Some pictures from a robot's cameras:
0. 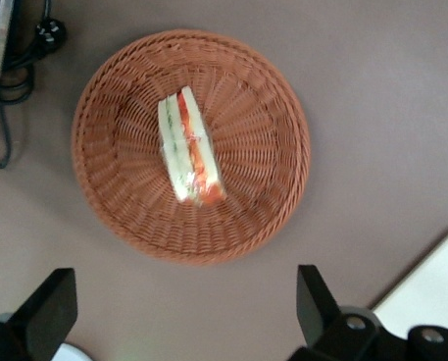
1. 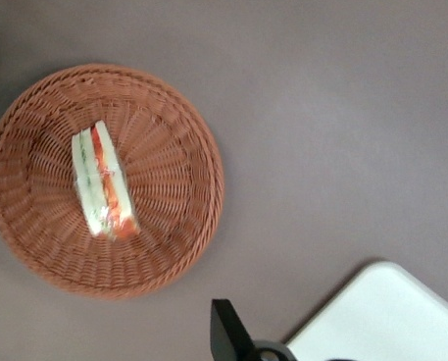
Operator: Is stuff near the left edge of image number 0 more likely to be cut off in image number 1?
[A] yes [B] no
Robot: A
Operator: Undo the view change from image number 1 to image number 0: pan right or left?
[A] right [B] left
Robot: A
